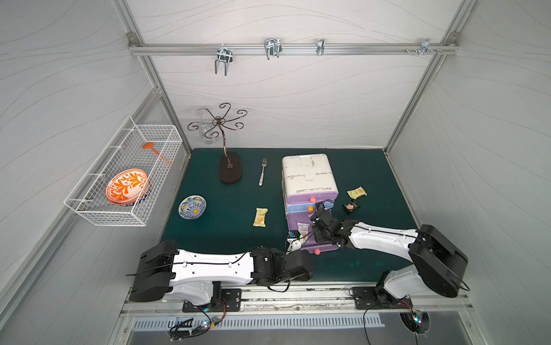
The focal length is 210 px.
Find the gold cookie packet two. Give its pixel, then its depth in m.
(355, 194), 1.031 m
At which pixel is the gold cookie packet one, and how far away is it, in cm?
(260, 216), 94.8 cm
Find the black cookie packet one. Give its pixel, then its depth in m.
(348, 208), 0.984 m
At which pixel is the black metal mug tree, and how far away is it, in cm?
(230, 166), 112.9 cm
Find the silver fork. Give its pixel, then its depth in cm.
(264, 163), 116.2 cm
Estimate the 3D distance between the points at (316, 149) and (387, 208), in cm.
48.8
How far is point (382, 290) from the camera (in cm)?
65.8
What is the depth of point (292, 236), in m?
0.681
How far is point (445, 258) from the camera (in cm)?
46.5
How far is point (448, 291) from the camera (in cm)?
43.6
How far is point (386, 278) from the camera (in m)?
0.665
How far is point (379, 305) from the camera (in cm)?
73.1
